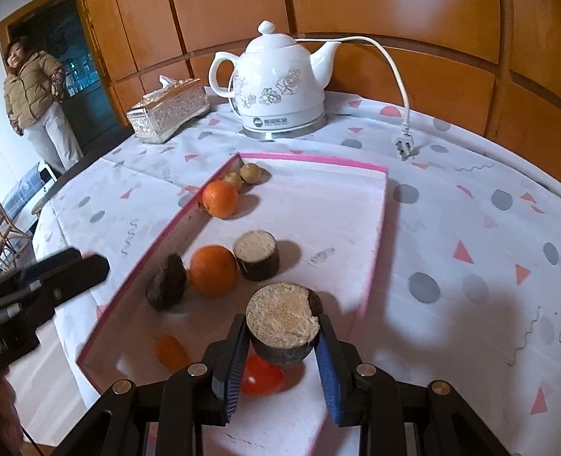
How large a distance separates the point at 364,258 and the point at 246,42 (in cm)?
55.5

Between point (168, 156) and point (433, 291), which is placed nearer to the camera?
point (433, 291)

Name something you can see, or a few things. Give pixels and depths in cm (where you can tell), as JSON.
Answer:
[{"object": "carrot", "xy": [170, 352], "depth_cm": 15.3}, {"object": "pink-rimmed tray", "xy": [377, 221]}, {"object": "dark whole fruit", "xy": [167, 281], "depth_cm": 18.1}, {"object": "red fruit", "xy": [262, 376], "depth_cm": 13.1}]

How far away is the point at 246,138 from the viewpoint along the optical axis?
1.363 feet

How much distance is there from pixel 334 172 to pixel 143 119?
0.43 m

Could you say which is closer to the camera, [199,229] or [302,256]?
[302,256]

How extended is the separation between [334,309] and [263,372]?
0.242ft

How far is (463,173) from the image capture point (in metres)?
0.27

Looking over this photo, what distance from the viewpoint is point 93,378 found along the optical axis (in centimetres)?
13.7

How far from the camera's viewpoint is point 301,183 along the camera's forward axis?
0.29 metres

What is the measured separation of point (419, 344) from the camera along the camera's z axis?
150 mm

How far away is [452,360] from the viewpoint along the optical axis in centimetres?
13.6

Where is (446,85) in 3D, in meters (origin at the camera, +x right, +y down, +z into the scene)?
(0.264, -0.239, 0.301)

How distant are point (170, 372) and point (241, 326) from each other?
10.9 cm

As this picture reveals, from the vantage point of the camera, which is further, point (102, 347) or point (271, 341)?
point (102, 347)

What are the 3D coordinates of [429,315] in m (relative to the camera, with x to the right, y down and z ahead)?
(0.115, 0.065, 0.164)

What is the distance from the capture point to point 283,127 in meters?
0.39

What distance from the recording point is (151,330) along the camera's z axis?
0.18 m
